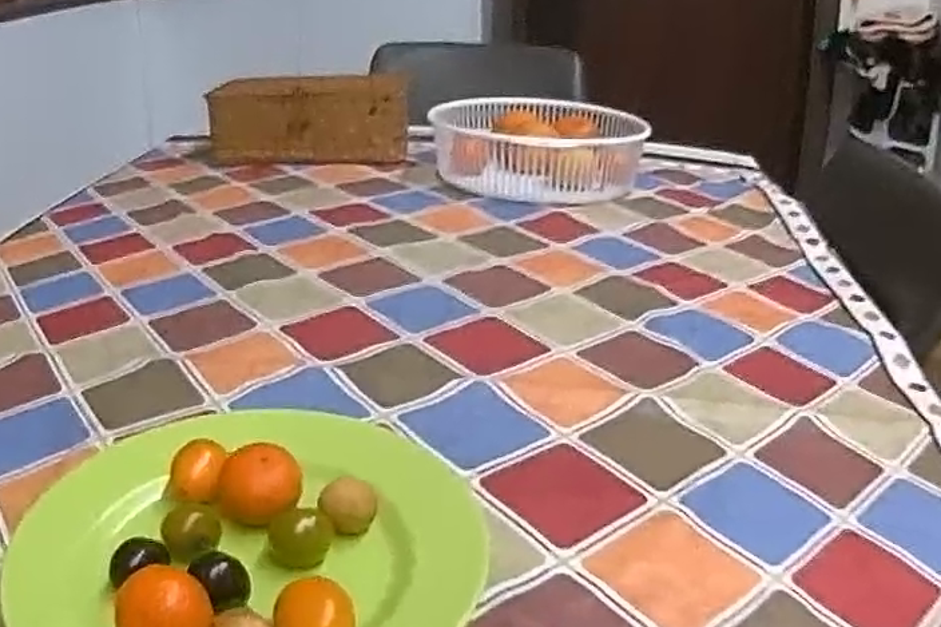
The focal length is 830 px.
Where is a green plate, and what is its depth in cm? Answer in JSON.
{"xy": [413, 576], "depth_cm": 35.1}
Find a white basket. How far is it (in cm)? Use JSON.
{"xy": [480, 159], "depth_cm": 83.8}
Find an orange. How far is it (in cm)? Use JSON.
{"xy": [161, 606], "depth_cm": 30.3}
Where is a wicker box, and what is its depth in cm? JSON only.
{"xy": [354, 118], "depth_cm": 97.1}
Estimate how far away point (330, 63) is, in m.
1.914
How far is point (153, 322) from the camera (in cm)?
60.8
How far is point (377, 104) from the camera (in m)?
0.963
